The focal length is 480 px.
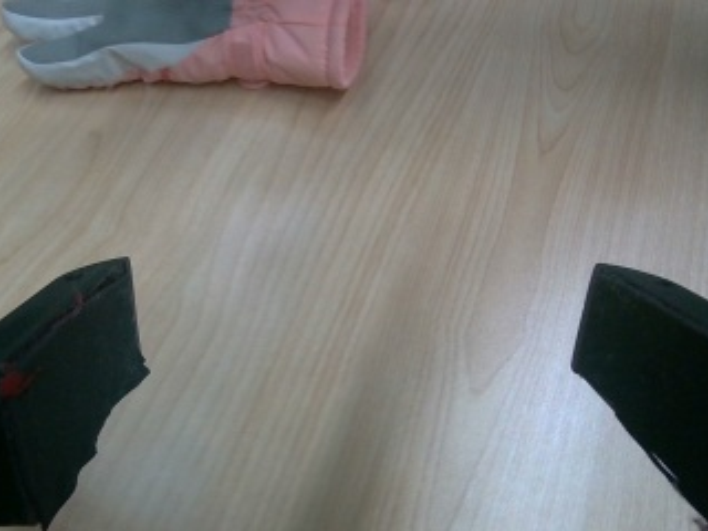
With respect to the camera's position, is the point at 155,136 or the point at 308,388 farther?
the point at 155,136

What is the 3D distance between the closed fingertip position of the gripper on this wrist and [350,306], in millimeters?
96

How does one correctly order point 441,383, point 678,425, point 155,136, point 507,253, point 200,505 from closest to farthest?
1. point 678,425
2. point 200,505
3. point 441,383
4. point 507,253
5. point 155,136

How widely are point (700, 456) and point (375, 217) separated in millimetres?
170

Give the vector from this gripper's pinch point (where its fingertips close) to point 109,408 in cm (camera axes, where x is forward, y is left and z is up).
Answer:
(-3.5, 4.1, -1.7)

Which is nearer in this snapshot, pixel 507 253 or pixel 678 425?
pixel 678 425

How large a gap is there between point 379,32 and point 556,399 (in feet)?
0.724

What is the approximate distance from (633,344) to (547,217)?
160 mm

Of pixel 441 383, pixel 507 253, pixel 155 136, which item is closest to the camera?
pixel 441 383

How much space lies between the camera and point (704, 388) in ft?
0.228

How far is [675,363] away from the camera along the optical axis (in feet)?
0.244

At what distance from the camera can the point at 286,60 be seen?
235mm

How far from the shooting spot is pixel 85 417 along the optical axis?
0.235 ft

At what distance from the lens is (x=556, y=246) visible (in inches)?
8.86

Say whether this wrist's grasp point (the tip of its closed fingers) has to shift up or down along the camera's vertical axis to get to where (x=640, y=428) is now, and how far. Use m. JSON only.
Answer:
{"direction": "down", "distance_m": 0.019}

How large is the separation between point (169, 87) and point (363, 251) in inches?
5.92

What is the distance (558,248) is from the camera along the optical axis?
0.225 m

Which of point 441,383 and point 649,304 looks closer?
point 649,304

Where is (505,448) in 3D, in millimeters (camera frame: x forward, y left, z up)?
(186, -57, -69)

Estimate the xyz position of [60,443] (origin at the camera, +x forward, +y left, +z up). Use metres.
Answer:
(0.066, 0.043, -0.026)

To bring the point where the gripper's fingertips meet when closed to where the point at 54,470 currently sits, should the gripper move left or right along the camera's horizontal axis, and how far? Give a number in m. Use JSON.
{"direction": "left", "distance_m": 0.042}

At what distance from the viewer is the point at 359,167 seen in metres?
0.242

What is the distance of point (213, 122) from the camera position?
25.3 cm

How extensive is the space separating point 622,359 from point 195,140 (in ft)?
0.732

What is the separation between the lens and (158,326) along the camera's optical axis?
202 mm

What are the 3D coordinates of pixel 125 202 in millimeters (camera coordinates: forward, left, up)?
(230, 114, 31)

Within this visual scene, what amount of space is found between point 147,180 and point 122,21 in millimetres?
87
